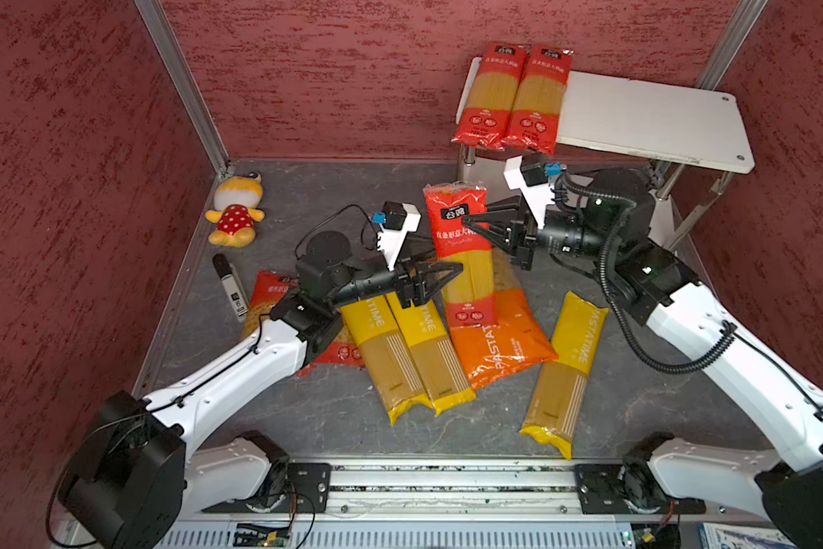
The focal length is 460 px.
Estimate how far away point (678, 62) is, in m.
1.04
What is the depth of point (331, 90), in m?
1.09
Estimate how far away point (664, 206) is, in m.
1.07
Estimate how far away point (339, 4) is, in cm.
92.3
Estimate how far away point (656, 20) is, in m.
0.96
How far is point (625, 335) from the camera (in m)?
0.51
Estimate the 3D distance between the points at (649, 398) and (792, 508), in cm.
43.8
